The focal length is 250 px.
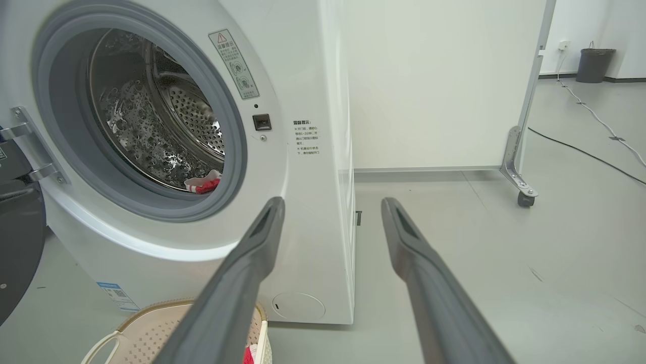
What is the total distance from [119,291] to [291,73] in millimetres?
608

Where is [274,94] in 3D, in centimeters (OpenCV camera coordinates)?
(-5.5, -10.1, 29.0)

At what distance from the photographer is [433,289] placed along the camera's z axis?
6.6 centimetres

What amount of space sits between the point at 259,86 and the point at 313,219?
18.9cm

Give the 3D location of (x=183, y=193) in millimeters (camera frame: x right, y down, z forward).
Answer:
(-263, 24, 472)

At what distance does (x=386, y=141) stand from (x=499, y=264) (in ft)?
1.69

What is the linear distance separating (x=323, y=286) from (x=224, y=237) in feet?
0.63

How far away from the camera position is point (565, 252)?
62.0 cm

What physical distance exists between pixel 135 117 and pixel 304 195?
1.298 feet

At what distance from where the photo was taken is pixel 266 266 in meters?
0.08

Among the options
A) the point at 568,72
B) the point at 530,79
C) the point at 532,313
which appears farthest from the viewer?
the point at 568,72

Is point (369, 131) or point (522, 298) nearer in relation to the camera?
point (522, 298)

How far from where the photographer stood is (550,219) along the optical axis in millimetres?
732

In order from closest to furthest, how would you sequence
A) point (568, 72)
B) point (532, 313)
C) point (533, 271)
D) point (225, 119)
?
point (225, 119), point (532, 313), point (533, 271), point (568, 72)

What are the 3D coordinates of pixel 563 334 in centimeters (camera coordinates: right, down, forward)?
(47.2, 29.8, 45.4)

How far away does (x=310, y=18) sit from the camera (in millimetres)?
242

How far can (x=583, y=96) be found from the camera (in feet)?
5.78

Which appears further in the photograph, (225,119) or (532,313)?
(532,313)

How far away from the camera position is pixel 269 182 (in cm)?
35.5

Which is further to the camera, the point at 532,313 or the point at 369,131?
the point at 369,131

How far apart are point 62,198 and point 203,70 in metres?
0.37

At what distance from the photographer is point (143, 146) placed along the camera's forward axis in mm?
497

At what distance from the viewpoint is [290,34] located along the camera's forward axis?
250mm
